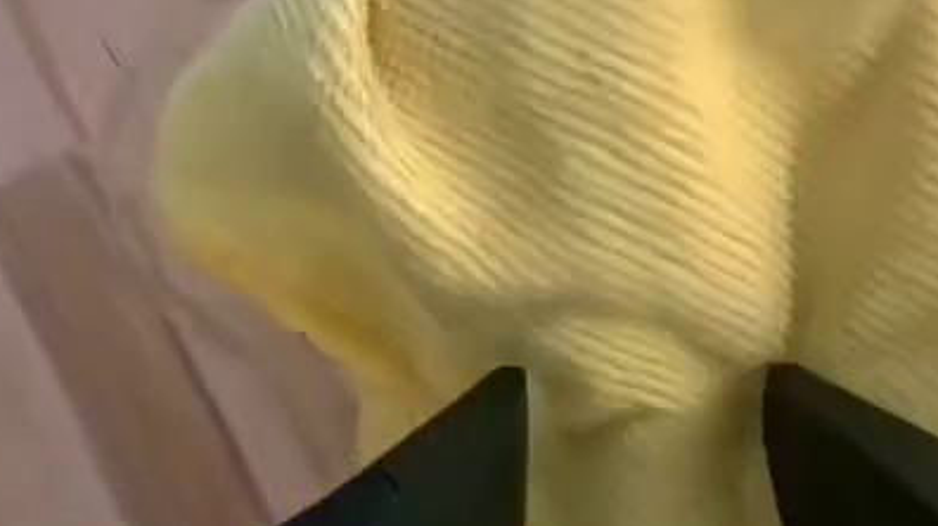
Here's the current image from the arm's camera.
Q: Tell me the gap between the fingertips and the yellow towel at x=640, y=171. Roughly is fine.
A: Around 3 cm, I'd say.
